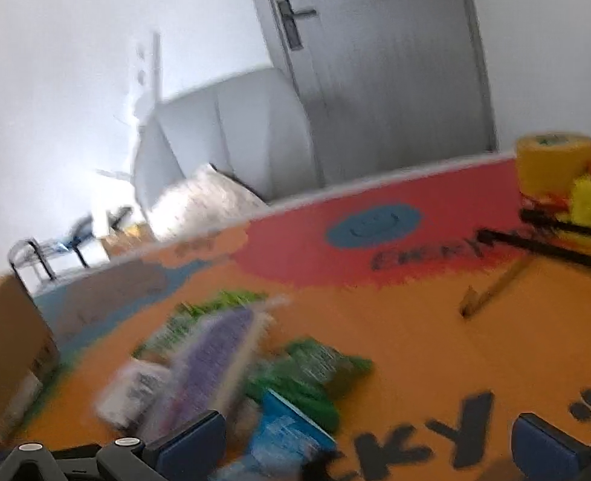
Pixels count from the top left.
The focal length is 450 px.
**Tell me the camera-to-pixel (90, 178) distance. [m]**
2.142 meters

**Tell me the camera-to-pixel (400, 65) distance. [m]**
1.811 meters

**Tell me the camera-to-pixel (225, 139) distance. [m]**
1.127 meters

